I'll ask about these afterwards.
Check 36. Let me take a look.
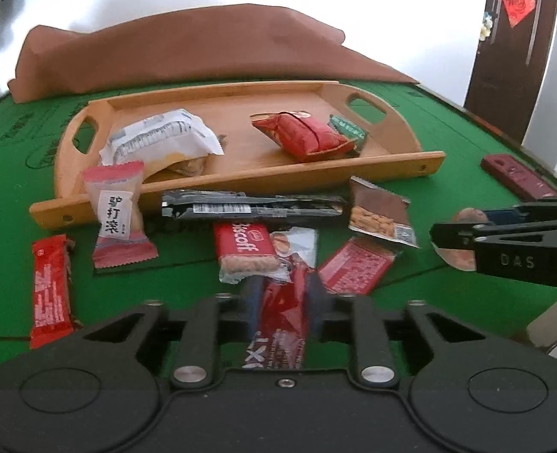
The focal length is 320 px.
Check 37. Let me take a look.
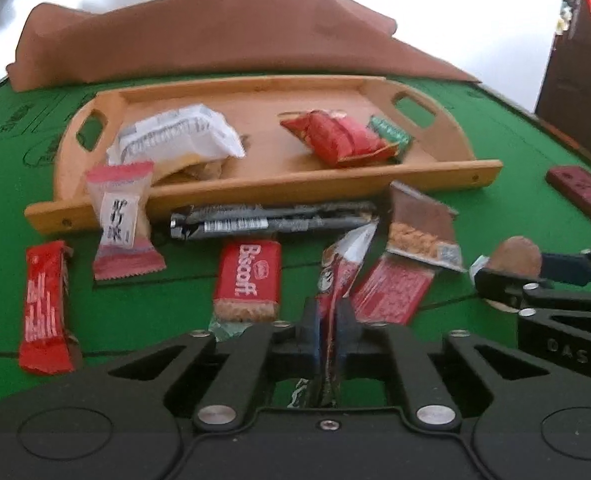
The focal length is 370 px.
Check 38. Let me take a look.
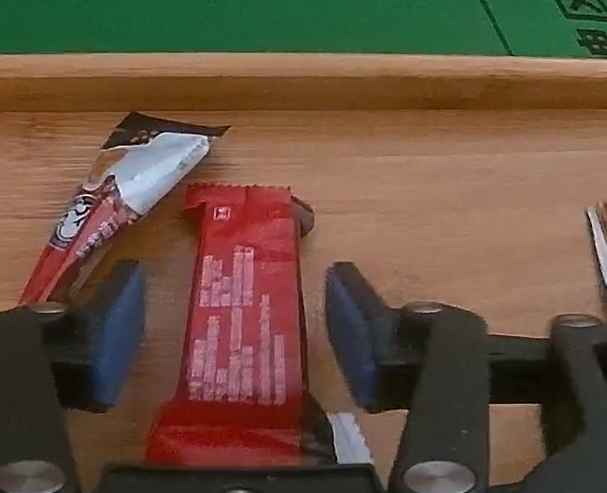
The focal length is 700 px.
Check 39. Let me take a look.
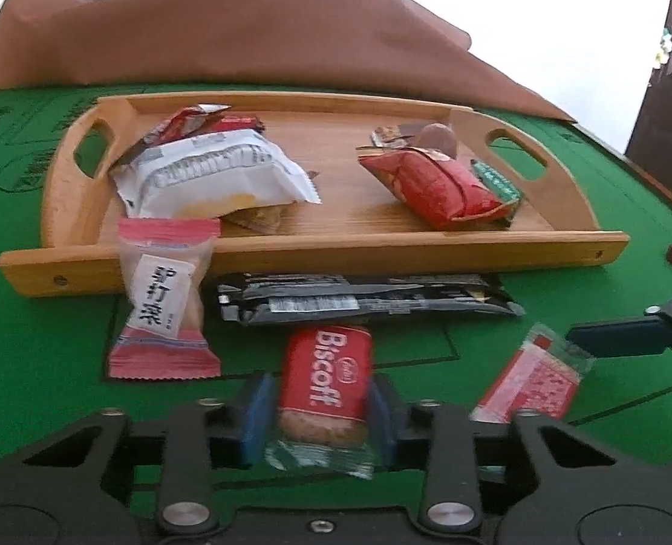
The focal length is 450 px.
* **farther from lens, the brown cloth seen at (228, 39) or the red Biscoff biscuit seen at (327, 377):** The brown cloth
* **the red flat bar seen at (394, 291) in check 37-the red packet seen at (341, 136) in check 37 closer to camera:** The red flat bar
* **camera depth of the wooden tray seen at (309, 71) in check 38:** 226mm
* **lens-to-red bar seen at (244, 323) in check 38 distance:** 158mm
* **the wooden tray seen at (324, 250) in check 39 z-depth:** 212mm
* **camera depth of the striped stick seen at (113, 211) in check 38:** 172mm
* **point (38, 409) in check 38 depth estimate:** 75mm
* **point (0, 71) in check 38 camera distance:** 207mm
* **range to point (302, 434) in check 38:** 140mm
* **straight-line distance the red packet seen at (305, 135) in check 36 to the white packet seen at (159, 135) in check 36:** 124mm
